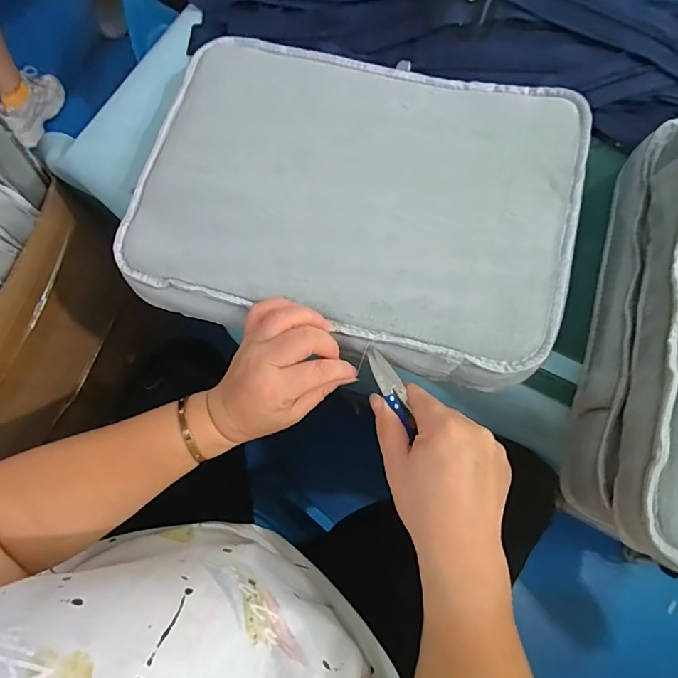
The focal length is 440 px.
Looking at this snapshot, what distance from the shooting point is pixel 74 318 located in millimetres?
547

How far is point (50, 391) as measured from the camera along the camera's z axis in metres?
0.545

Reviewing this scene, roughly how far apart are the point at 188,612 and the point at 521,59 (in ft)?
1.743

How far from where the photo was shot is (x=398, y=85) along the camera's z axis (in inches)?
16.53

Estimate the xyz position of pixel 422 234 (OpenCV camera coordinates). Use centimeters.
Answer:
(6.4, -8.1, 36.8)

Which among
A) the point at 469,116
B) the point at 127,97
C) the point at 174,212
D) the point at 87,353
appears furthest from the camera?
the point at 87,353

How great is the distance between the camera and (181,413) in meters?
0.343

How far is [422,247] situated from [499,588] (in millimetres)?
249

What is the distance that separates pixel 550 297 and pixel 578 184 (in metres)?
0.106

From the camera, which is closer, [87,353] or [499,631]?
[499,631]

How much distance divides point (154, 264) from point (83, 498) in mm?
190

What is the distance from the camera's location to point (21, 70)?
124.5 cm

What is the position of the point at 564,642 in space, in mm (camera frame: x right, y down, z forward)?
(516, 707, 985)

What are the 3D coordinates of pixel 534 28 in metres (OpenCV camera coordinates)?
(0.176, -0.281, 0.448)

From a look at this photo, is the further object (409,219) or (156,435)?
(409,219)

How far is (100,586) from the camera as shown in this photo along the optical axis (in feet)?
0.703

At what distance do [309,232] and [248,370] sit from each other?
12.4 centimetres

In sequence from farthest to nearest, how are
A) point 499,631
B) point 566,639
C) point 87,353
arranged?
1. point 566,639
2. point 87,353
3. point 499,631

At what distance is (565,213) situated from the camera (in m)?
0.382

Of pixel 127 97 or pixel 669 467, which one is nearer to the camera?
pixel 669 467

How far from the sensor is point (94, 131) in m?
0.443

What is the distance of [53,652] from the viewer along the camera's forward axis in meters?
0.169

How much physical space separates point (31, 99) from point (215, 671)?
5.253ft
